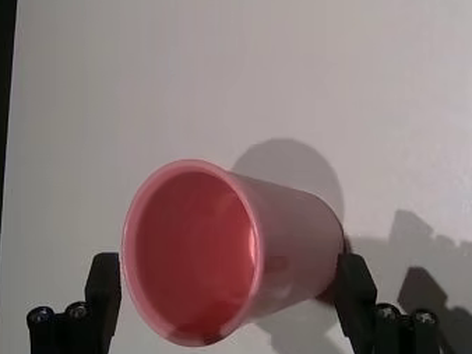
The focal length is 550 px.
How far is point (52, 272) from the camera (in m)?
0.376
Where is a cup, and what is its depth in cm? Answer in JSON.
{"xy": [224, 248], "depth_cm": 24.4}
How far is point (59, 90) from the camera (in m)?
0.403
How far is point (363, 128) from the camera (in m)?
0.245
